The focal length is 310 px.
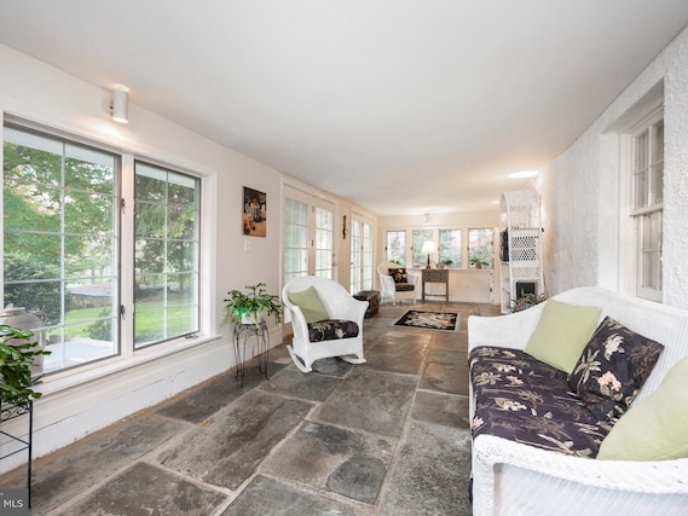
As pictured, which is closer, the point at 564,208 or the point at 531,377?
the point at 531,377

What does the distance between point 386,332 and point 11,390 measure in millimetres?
3860

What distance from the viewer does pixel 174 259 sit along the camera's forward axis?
2646 millimetres

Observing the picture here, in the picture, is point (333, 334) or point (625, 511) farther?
point (333, 334)

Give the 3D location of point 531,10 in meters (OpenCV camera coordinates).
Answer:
(0.81, -1.08, 1.38)

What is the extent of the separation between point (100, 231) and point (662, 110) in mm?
3754

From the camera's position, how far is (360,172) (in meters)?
4.01

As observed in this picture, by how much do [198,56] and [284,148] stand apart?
57.6 inches

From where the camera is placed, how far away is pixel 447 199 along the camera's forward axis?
5984 mm

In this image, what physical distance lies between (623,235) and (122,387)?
3.81 metres

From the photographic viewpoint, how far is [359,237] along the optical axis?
7.05 metres

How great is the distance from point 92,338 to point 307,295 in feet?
6.02

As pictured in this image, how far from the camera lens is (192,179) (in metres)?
2.83

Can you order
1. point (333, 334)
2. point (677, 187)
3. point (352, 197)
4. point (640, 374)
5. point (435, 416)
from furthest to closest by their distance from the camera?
point (352, 197), point (333, 334), point (435, 416), point (677, 187), point (640, 374)

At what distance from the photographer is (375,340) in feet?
13.5

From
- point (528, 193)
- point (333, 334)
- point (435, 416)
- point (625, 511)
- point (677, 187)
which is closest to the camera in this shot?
point (625, 511)

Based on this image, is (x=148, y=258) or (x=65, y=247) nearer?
(x=65, y=247)

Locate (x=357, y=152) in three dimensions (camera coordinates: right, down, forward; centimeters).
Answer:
(13, -111, 327)

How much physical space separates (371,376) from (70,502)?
7.00 ft

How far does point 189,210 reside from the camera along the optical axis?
2779 mm

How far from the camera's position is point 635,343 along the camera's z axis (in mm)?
1410

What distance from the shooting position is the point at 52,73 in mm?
1729

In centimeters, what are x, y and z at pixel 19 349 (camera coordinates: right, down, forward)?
(-156, 44, 142)
